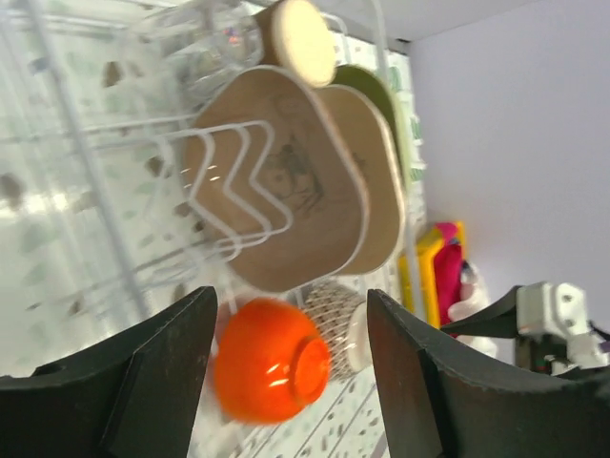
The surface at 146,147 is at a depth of twenty-eight centimetres.
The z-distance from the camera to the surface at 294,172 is twenty-seven centimetres.
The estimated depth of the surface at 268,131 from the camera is twenty-six centimetres.
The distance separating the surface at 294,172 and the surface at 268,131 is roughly three centimetres.
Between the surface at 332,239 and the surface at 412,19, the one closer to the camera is the surface at 332,239.
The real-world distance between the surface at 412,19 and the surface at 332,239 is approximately fifty-eight centimetres.
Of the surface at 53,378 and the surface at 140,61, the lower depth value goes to the surface at 53,378.
